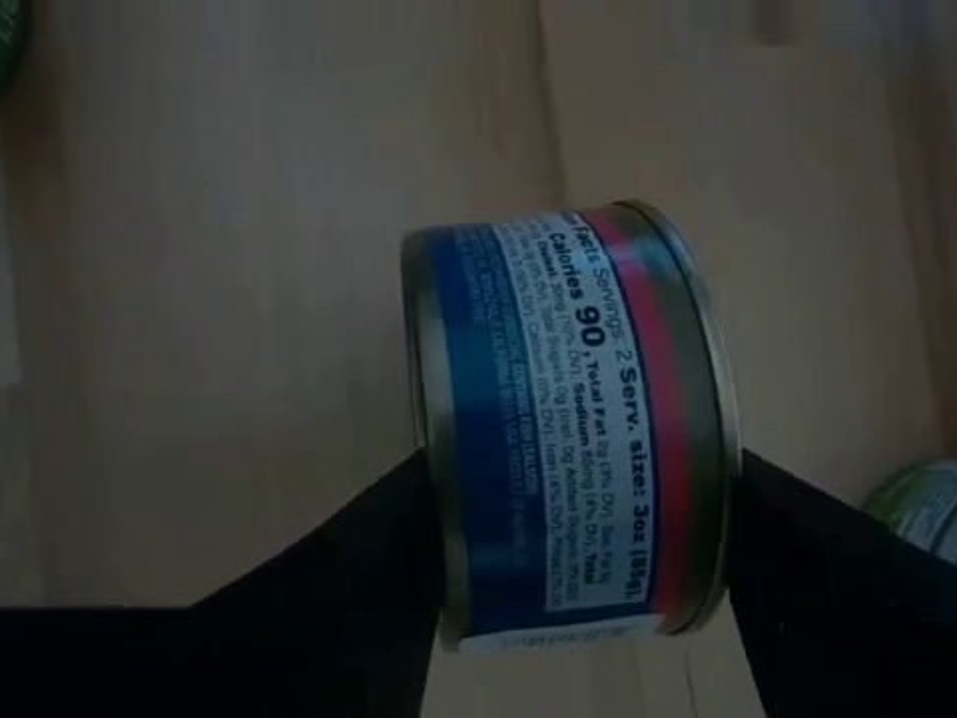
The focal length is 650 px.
The length of the small blue-and-red-labelled tin at column 565, row 439 is about 65 millimeters.
A grasp on the small blue-and-red-labelled tin at column 565, row 439 requires a jaw opening of about 43 millimeters.
